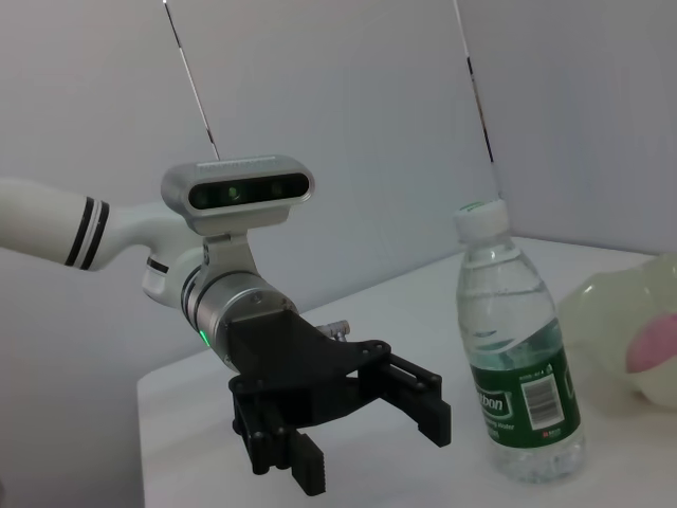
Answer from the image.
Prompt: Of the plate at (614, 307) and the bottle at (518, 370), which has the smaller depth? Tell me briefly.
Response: The bottle, it seems.

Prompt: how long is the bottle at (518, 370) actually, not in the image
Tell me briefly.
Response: I'd guess 0.177 m.

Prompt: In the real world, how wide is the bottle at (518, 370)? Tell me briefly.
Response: 0.058 m

